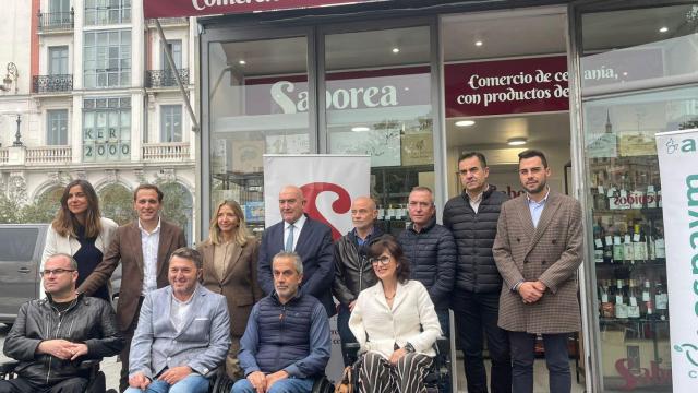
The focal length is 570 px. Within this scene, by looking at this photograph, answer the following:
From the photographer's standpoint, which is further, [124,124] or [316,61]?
[124,124]

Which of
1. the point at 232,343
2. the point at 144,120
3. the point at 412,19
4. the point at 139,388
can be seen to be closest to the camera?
the point at 139,388

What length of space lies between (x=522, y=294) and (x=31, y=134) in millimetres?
38062

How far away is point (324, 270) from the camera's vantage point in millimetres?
3943

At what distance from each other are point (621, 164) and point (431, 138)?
1602mm

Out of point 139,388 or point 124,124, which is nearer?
point 139,388

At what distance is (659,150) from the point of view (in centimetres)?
353

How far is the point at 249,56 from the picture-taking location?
5629 millimetres

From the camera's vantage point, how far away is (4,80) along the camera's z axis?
35.4 metres

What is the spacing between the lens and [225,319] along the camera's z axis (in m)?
3.57

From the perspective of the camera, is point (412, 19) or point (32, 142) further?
point (32, 142)

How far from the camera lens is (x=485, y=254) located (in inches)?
153

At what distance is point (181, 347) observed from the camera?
351cm

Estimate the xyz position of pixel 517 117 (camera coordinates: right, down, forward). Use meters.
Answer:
(1.94, -0.91, 6.62)

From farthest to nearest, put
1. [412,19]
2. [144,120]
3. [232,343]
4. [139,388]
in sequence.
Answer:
[144,120]
[412,19]
[232,343]
[139,388]

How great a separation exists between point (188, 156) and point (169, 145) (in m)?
1.36

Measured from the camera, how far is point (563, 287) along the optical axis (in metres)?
3.58

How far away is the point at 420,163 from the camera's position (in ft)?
17.4

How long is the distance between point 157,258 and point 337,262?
1270 mm

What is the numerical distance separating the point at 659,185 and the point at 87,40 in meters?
37.7

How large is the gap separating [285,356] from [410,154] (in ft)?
8.35

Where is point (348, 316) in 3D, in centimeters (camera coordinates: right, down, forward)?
(0, 83, 397)

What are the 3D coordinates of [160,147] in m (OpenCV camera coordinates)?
(-11.15, -2.88, 34.00)
